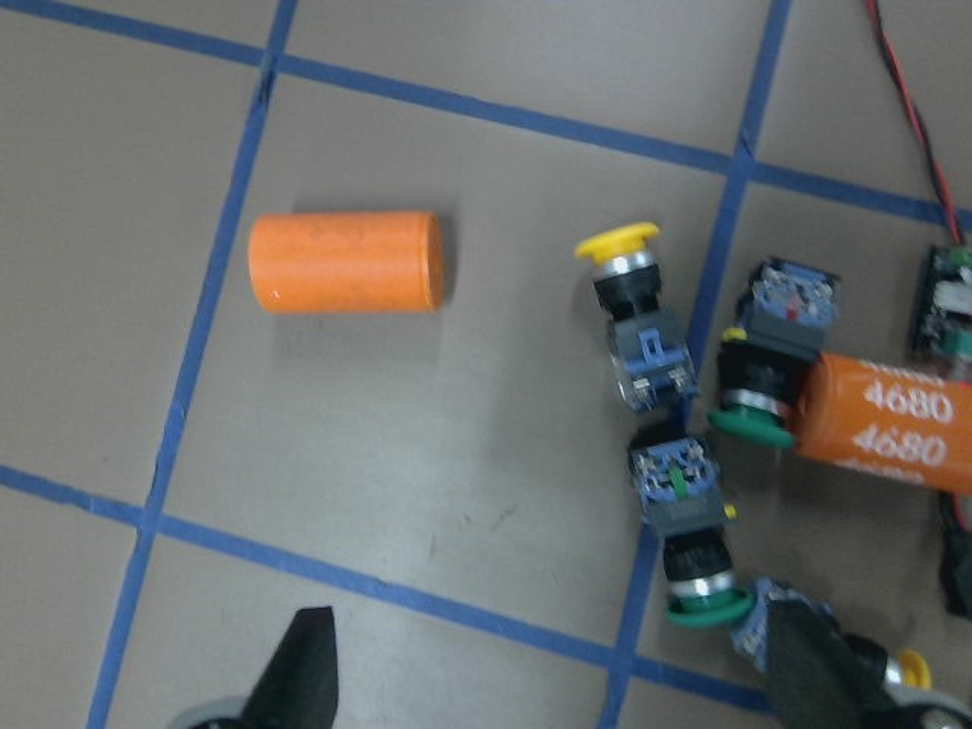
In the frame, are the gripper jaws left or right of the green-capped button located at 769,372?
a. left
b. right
a.
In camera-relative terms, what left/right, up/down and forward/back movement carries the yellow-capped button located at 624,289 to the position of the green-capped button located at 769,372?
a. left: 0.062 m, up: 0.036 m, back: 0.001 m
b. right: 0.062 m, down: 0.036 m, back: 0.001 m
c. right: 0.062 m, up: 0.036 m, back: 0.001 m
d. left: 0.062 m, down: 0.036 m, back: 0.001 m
b.
